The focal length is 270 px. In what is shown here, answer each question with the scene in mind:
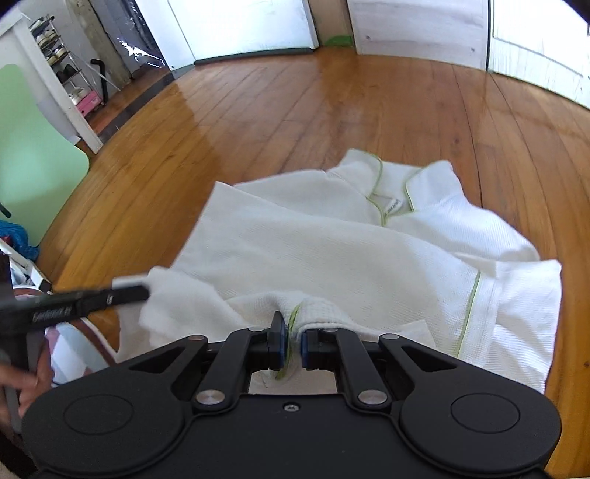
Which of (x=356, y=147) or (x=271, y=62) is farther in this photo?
(x=271, y=62)

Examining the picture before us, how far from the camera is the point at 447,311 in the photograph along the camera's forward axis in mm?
247

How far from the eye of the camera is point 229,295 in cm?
32.0

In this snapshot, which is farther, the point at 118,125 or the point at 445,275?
the point at 118,125

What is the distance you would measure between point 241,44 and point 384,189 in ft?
3.35

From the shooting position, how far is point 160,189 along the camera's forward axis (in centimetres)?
52.9

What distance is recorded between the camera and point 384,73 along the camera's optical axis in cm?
60.6

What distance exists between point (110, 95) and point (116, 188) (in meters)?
1.58

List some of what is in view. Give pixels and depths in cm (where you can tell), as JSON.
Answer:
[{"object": "light green chair", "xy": [33, 158]}, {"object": "shoe rack", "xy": [63, 63]}, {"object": "white waffle-weave robe", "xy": [332, 251], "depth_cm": 31.7}]

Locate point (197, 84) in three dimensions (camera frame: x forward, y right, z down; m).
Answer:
(0.888, -0.355, -0.653)

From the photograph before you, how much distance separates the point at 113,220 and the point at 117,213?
0.069 ft

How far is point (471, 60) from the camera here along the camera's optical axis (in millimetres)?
549

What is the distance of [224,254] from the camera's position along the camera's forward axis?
0.36 meters

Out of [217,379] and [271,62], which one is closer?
[217,379]

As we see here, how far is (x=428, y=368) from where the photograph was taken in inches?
2.78

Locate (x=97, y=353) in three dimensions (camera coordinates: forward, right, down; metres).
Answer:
(0.342, -0.308, 0.164)

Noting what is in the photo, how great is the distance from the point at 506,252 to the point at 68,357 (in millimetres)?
700

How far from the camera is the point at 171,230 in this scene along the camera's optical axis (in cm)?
44.7
